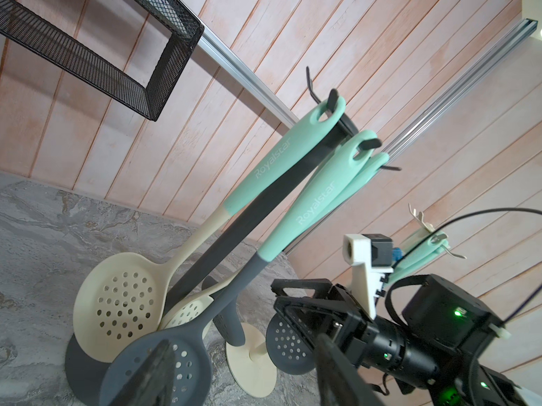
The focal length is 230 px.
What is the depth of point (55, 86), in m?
0.379
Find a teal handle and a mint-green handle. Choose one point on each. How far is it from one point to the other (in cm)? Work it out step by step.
Teal handle: at (338, 171), depth ≈ 15.3 cm
Mint-green handle: at (308, 131), depth ≈ 15.7 cm
Offset in the image plane ≈ 3.2 cm
Depth offset = 15.7 − 15.3 = 0.4 cm
Straight-line distance = √(offset in the image plane² + depth offset²) = √(3.2² + 0.4²) = 3.2 cm
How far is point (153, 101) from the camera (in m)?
0.346
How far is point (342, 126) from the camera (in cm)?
16.2
